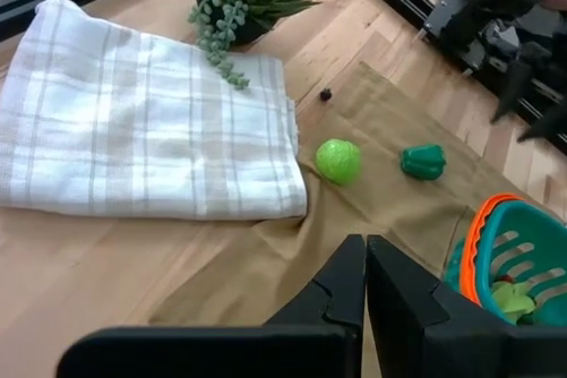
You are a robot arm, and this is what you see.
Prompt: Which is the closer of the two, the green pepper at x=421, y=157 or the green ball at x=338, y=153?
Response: green ball

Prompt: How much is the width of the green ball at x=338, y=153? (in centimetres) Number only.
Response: 4.8

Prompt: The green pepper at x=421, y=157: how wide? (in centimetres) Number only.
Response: 5.5

